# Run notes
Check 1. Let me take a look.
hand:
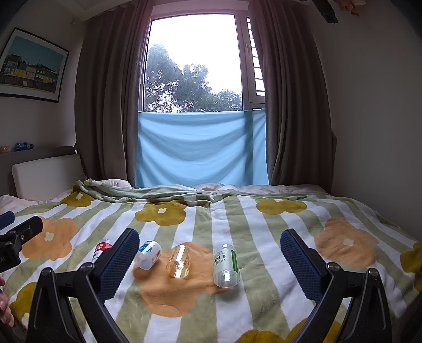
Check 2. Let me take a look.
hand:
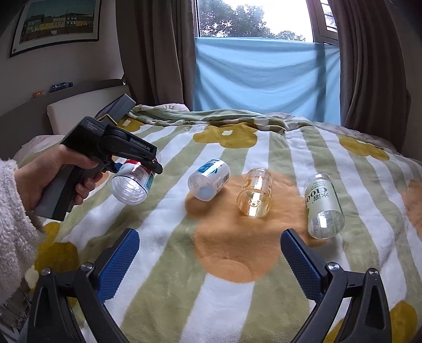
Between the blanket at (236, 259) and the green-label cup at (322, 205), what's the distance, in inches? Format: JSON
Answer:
{"answer_in": 6}
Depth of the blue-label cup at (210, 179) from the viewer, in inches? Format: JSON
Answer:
{"answer_in": 12}
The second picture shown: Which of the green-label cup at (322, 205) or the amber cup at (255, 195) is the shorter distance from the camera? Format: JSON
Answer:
{"answer": "green-label cup"}
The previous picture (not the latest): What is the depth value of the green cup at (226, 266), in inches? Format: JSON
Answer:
{"answer_in": 13}
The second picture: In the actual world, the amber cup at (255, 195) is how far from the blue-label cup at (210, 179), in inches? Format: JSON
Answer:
{"answer_in": 3}
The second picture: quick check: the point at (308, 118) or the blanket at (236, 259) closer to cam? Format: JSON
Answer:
{"answer": "blanket at (236, 259)"}
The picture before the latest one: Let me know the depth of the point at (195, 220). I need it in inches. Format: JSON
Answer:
{"answer_in": 27}
